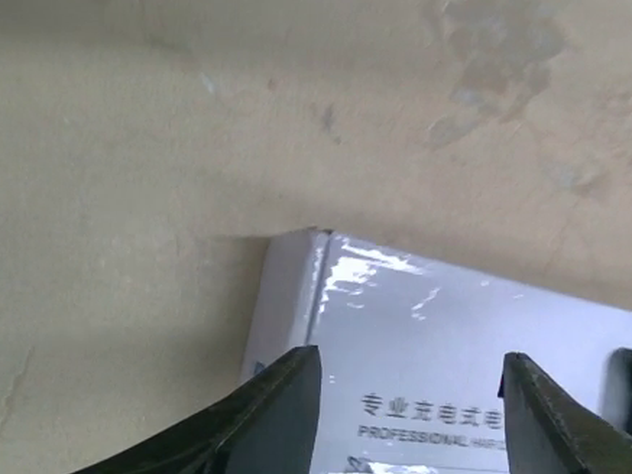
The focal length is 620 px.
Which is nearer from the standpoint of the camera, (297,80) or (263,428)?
(263,428)

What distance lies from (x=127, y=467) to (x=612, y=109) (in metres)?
0.352

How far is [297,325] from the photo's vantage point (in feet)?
0.707

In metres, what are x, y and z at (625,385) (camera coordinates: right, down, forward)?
(0.143, 0.069, 0.264)

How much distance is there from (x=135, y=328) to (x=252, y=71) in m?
0.116

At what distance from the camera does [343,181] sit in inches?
11.40

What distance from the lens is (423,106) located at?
30.6cm

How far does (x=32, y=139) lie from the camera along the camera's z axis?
0.249 meters

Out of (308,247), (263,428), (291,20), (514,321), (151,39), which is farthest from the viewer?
(291,20)

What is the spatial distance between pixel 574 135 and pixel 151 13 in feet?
0.741

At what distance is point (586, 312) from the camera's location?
258 mm

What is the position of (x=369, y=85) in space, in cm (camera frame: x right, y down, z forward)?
(2.6, -7.1, 29.6)

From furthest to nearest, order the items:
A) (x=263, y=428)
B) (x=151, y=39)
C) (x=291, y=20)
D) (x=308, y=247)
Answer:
(x=291, y=20)
(x=151, y=39)
(x=308, y=247)
(x=263, y=428)

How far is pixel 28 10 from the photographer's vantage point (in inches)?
9.89

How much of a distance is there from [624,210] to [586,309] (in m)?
0.125

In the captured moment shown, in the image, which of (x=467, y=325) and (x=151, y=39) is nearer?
(x=467, y=325)

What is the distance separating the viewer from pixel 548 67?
33.5 centimetres

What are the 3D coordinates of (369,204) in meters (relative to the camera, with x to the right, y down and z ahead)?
(0.026, -0.015, 0.294)

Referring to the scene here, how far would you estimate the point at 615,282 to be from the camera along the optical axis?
346 millimetres

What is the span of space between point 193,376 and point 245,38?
14.3 centimetres

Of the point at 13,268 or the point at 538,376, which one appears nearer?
the point at 538,376

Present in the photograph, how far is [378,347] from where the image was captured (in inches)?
8.78

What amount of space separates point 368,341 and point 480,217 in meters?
0.124
